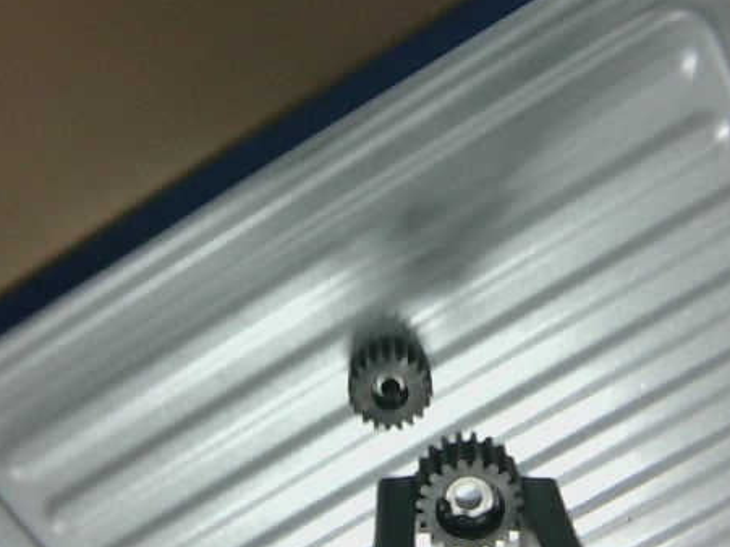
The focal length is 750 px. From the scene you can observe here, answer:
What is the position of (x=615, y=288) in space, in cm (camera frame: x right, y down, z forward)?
(6.5, 0.4, 19.3)

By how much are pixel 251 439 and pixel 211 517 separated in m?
0.03

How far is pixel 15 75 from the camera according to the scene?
184 mm

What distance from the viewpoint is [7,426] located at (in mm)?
208

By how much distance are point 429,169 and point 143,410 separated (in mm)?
100

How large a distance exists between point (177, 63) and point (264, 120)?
0.080 feet

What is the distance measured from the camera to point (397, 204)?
0.620ft

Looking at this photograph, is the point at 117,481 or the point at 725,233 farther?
the point at 117,481

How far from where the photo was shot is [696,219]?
0.19 m

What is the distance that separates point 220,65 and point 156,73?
16mm

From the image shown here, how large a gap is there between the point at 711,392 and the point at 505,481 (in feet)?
0.29

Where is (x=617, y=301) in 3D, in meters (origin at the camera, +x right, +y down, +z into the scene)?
(0.066, 0.007, 0.194)

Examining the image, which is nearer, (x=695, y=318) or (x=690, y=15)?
(x=690, y=15)

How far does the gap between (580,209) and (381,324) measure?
59 millimetres

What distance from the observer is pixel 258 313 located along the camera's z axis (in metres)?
0.20

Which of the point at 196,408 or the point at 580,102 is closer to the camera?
the point at 580,102

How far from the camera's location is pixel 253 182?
7.42 inches

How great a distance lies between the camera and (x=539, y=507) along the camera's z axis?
0.439 feet

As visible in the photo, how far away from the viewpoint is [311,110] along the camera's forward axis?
0.606 feet

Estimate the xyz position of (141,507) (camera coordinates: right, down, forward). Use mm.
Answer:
(-62, 65, 214)

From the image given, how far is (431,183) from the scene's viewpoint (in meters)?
0.19
